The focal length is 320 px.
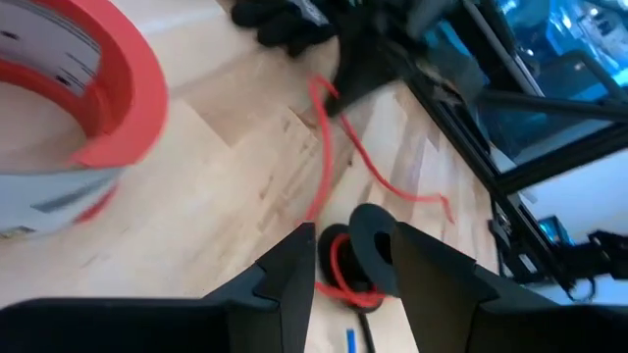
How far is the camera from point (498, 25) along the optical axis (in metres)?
0.767

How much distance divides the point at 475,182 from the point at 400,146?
0.229 m

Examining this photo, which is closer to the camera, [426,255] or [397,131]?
[426,255]

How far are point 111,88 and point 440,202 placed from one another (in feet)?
1.225

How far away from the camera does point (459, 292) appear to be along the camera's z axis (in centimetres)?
6.1

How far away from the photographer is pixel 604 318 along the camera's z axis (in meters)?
0.034

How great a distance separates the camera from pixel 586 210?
250.0cm

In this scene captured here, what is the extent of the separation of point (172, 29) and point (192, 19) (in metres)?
0.027

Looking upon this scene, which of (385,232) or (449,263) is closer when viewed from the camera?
(449,263)

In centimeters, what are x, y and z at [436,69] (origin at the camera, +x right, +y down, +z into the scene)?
(9.0, -8.4, 23.9)

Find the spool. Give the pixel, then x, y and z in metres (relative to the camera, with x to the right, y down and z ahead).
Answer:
(345, 264), at (0.019, 0.056, 0.212)

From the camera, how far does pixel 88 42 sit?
0.407ft

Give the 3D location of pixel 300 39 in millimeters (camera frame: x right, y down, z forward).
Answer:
(-16, -136, 308)

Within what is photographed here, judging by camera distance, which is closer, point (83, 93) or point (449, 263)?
point (449, 263)

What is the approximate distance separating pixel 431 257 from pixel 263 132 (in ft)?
0.602

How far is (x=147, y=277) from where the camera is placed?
142 millimetres

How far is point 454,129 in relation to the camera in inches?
21.27

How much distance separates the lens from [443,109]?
1.754ft
